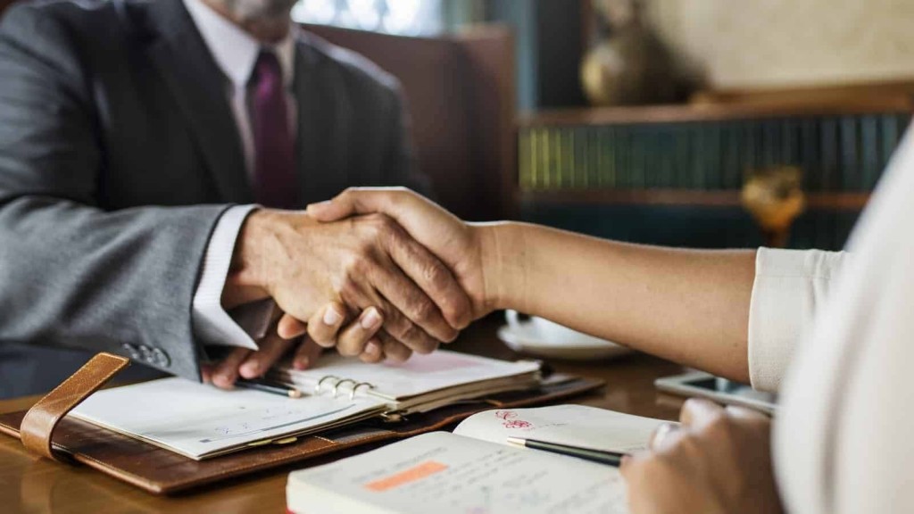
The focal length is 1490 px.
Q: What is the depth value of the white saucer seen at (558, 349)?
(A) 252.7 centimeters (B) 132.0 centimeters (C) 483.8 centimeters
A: B
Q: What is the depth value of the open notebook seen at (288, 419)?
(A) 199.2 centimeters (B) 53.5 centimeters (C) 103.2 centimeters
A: C
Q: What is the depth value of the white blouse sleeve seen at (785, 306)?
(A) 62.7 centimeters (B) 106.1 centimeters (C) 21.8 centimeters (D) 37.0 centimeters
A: B
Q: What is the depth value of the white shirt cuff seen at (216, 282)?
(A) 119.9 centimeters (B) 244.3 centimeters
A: A
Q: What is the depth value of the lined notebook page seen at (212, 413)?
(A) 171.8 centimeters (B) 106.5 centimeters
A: B
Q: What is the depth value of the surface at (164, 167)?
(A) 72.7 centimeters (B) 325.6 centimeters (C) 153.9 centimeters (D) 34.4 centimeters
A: C
